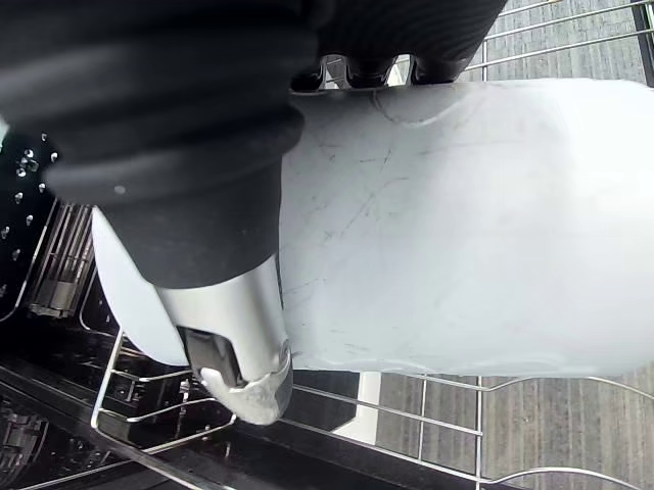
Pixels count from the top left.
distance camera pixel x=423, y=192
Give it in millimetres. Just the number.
79
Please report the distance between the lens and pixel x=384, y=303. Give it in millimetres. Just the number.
82
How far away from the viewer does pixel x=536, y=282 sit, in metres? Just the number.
0.077
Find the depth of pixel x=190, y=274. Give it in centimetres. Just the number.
5.9
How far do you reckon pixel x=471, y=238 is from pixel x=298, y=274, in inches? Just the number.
1.8
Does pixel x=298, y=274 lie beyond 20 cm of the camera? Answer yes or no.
No
